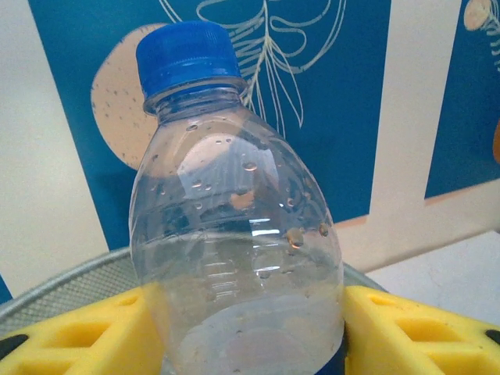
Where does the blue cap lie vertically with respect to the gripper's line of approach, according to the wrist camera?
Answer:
up: 6.9 centimetres
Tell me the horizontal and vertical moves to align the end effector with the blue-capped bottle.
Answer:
left: 0.5 centimetres / up: 2.7 centimetres
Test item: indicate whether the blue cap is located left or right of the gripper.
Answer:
left
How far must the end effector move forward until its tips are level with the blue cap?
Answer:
2.7 centimetres
